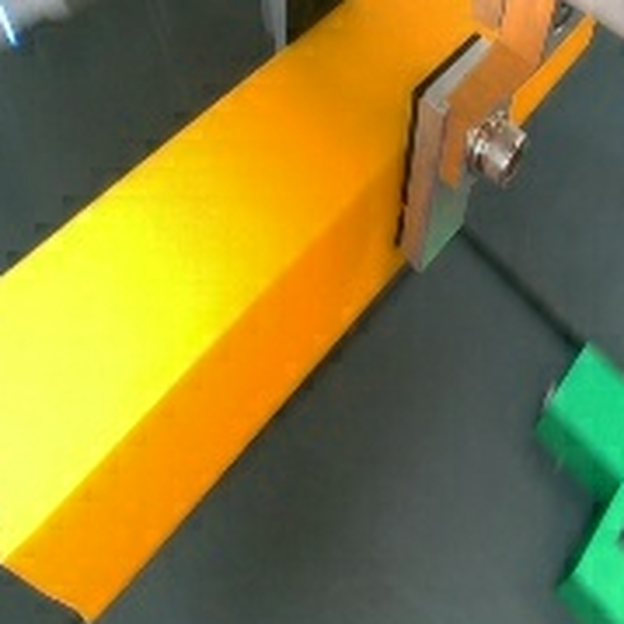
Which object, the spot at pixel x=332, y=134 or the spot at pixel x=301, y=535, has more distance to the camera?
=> The spot at pixel x=301, y=535.
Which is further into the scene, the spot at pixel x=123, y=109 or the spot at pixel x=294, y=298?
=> The spot at pixel x=123, y=109.
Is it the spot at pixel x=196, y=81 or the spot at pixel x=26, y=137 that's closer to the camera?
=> The spot at pixel x=26, y=137.
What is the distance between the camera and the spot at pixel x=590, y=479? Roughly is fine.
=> Approx. 13 in.
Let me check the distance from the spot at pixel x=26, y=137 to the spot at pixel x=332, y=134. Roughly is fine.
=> Approx. 8 in.
